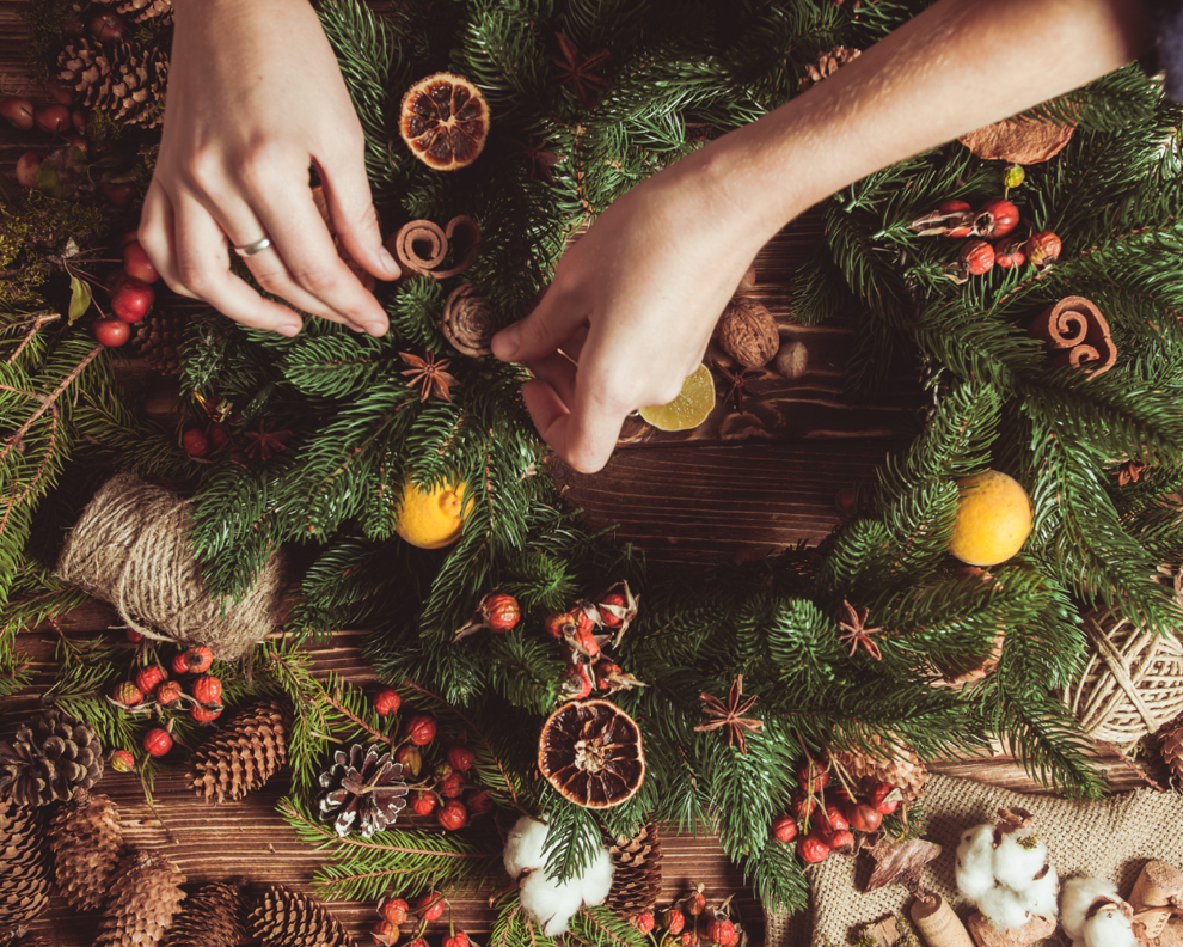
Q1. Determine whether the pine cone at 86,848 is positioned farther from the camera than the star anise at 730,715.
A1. yes

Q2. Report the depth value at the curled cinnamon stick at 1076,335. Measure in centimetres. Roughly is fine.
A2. 36 centimetres

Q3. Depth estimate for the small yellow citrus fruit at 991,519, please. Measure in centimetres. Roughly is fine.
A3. 35 centimetres

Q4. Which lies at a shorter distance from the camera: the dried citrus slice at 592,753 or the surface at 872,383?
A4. the dried citrus slice at 592,753

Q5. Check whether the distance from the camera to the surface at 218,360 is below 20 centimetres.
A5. no

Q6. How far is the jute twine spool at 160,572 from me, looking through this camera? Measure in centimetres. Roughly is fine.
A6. 38 centimetres

